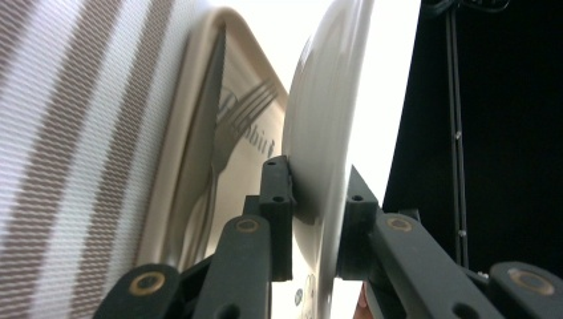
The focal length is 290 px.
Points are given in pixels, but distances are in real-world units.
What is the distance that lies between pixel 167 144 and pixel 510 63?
1.300m

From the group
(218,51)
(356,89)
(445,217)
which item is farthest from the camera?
(445,217)

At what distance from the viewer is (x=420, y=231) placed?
0.233 feet

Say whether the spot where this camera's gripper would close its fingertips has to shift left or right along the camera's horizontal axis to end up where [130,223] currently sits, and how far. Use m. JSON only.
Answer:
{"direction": "left", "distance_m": 0.069}

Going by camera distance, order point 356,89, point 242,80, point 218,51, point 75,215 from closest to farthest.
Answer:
point 356,89 → point 75,215 → point 218,51 → point 242,80

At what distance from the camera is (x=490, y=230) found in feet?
3.290

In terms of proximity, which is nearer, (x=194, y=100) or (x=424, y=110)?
(x=194, y=100)

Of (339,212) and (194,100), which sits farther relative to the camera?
(194,100)

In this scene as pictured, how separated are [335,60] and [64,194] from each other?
0.092 meters

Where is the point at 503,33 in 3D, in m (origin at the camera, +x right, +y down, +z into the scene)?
(0.817, -0.463, 1.050)

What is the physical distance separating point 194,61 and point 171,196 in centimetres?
6.8

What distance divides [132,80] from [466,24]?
1.359 metres

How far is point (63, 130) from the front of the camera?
9.1 centimetres

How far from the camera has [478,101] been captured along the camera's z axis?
1.062 m

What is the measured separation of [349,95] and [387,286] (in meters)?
0.048

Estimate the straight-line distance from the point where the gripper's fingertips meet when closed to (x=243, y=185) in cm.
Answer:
9.9

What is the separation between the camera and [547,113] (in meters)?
0.964

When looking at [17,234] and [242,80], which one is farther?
[242,80]

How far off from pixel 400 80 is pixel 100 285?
0.216 m

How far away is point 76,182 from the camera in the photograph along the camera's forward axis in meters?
0.094

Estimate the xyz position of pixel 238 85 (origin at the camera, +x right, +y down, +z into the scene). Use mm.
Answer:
(-29, -50, 194)

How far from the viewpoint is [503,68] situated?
1035 millimetres

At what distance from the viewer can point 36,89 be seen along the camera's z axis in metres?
0.083

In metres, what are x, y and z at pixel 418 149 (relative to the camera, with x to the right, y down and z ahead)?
(0.537, -0.040, 1.125)

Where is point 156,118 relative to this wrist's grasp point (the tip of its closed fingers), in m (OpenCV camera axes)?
(-0.063, -0.025, 0.010)

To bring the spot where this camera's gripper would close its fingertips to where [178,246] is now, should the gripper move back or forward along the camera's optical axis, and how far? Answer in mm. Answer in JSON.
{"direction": "forward", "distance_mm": 27}

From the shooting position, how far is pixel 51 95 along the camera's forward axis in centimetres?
8.7
